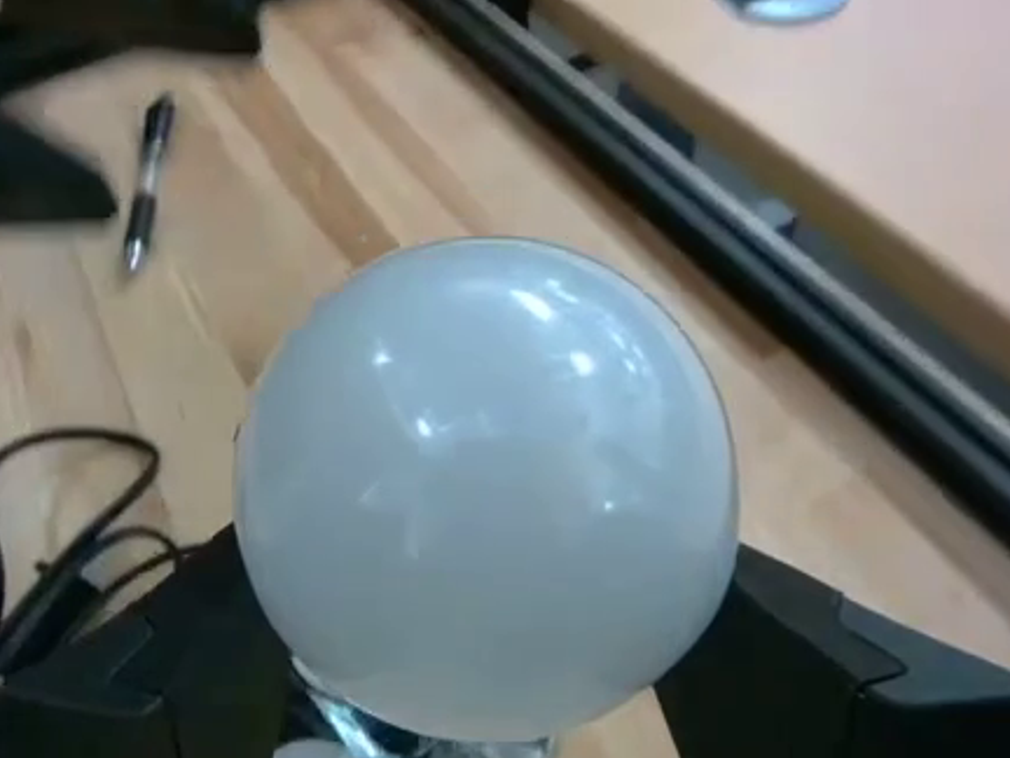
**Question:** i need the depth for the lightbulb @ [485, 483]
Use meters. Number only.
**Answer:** 0.070

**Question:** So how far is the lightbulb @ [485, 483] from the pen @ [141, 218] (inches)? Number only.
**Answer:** 13.7

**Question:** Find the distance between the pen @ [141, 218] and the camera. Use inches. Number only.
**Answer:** 14.7

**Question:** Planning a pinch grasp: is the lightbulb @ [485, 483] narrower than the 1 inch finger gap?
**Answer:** nope

